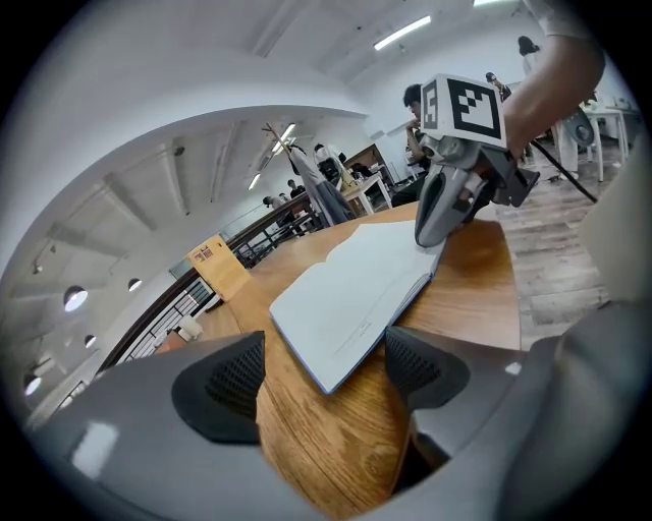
Question: Locate the notebook and estimate the distance from the camera (inches). Answer in JSON.
Answer: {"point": [351, 295], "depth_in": 7.6}

